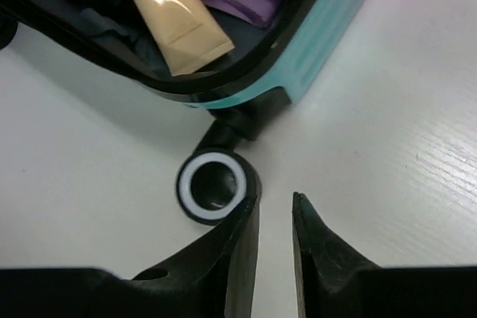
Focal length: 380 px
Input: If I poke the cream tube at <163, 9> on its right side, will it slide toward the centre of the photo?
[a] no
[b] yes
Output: a
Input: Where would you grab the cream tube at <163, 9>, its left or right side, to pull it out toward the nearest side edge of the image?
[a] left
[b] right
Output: a
